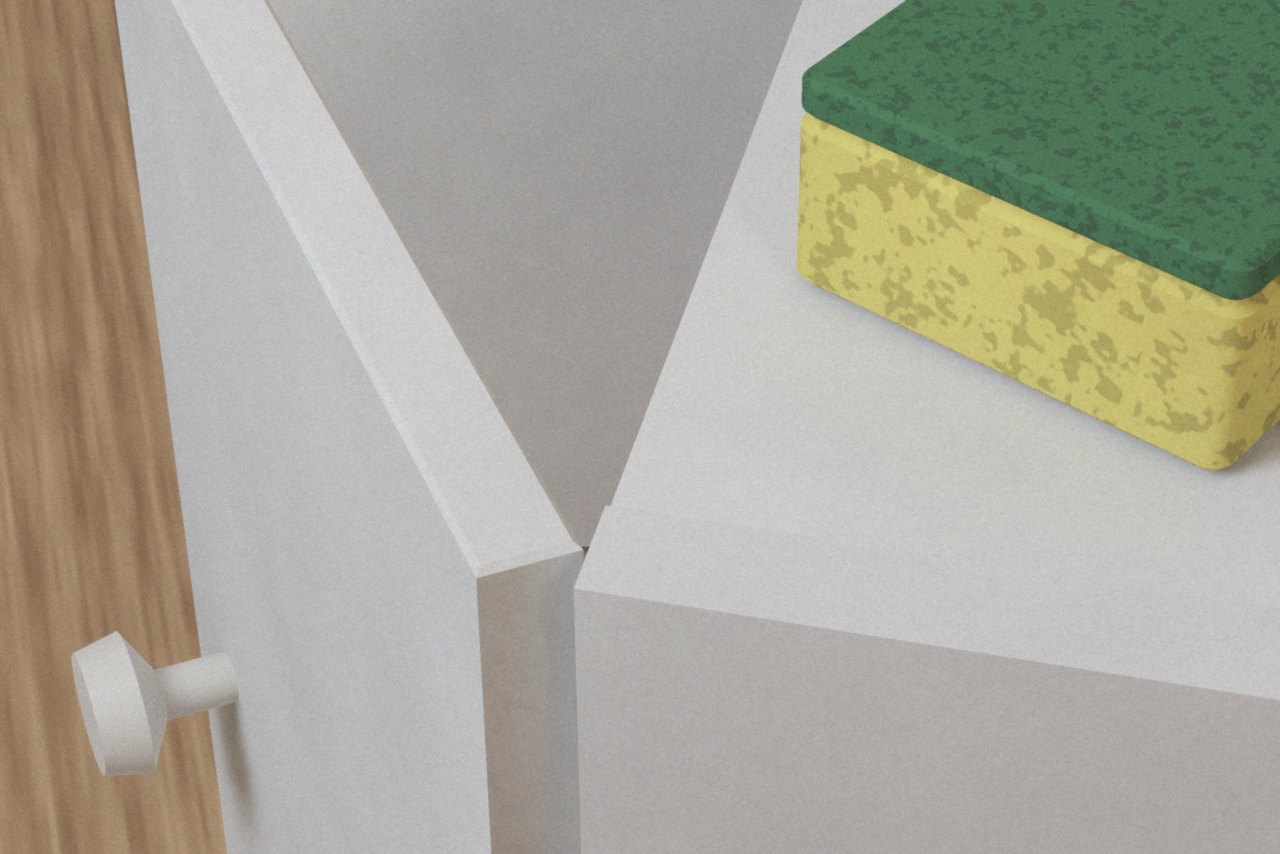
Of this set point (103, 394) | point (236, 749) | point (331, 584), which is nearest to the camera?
point (331, 584)

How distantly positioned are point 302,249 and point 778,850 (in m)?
0.108

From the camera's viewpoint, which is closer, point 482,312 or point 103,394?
point 482,312

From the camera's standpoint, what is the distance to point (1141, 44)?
1.360 feet

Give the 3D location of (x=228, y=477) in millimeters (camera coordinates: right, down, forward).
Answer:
(-72, 9, 551)

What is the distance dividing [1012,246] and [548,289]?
42.5 centimetres

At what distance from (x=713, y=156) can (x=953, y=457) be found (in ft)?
1.321

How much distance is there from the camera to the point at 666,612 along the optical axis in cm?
38.2

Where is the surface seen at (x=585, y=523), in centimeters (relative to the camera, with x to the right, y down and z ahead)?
(-1.5, 2.7, 87.0)

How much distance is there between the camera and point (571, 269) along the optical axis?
0.815m

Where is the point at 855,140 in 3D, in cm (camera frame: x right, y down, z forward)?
(2.8, -3.7, 41.0)

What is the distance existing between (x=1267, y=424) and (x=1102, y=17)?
0.060m

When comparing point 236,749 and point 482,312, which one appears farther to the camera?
point 482,312

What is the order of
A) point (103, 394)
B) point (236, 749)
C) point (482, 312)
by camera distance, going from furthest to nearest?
point (103, 394)
point (482, 312)
point (236, 749)

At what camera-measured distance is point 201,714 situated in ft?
2.723

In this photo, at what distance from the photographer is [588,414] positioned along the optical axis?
2.776ft

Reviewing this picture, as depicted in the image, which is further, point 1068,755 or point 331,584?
point 331,584

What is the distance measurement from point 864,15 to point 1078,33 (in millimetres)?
72

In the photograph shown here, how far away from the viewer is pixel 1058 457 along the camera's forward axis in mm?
402

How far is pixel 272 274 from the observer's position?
1.527 feet

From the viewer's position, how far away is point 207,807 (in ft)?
2.638

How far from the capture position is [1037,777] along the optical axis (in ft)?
1.261

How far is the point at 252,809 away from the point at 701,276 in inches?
9.06
